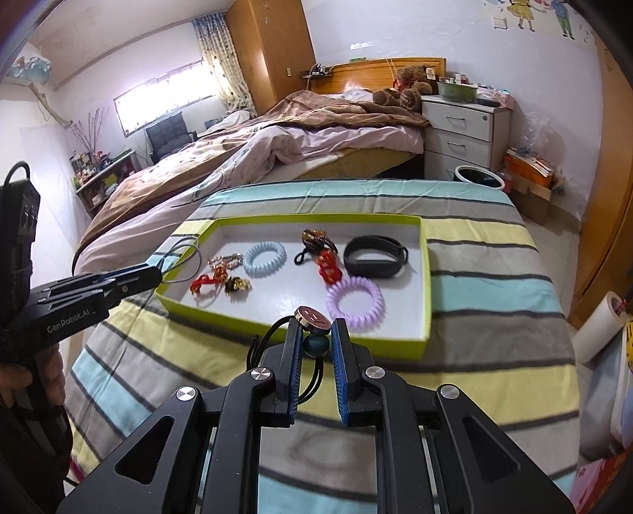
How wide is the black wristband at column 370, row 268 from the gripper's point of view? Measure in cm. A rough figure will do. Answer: I'd estimate 7 cm.
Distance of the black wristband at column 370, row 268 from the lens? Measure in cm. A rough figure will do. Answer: The black wristband at column 370, row 268 sits about 23 cm away.
